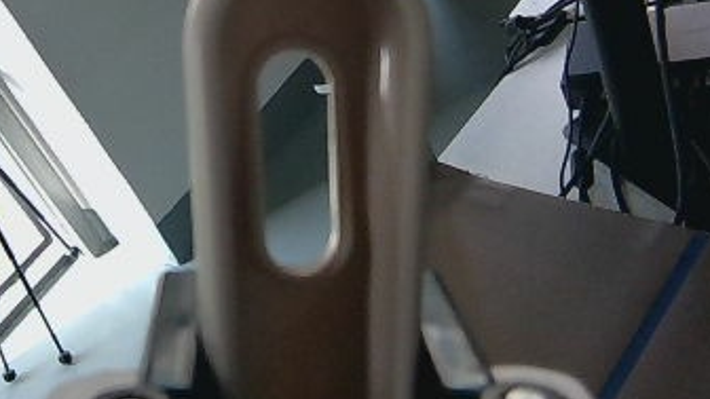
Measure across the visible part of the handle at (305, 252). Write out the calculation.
Physical size ≈ 2.9 cm
Endpoints: (197, 252), (417, 252)
Apparent size = 417 − 197 = 220 px
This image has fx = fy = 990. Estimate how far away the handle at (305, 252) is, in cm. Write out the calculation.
Depth = focal length × physical size / apparent size = 990 × 2.9 / 220 = 13.1 cm
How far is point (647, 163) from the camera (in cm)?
73.1
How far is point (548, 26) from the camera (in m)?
0.93
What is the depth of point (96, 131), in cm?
185.3
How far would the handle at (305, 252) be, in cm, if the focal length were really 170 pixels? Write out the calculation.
Depth = focal length × physical size / apparent size = 170 × 2.9 / 220 = 2.2 cm
